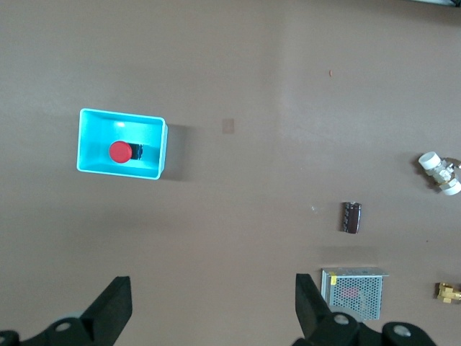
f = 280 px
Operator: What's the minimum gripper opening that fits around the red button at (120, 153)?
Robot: 1.4 in.
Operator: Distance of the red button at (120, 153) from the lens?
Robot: 18.7 in.
